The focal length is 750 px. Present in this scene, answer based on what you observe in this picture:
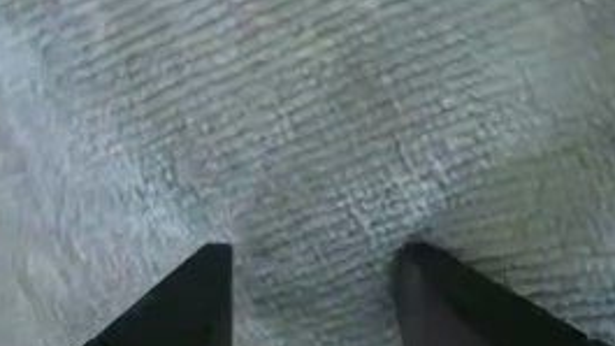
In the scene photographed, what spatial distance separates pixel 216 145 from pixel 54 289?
0.037 meters

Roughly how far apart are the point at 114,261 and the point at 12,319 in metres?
0.022

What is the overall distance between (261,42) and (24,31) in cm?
3.4

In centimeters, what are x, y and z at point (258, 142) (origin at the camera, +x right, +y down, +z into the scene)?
(-0.7, -0.4, 10.4)

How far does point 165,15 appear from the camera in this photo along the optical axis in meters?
0.101

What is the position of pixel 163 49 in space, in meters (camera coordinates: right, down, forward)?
(-0.020, -0.017, 0.102)

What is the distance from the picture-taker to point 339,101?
0.101 m

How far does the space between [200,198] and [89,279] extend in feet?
0.077

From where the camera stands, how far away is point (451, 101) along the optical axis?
9.9cm

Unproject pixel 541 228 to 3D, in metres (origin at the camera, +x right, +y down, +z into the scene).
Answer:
(0.031, 0.007, 0.103)

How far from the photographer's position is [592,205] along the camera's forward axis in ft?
0.332

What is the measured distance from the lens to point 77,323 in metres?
0.119

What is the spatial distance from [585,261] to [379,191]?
0.029 m

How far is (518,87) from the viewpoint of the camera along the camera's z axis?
0.322 ft

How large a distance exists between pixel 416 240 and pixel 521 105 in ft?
0.076

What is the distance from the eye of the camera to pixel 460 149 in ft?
0.332

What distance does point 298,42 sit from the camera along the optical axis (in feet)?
0.327

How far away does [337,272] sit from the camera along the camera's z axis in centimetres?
10.8
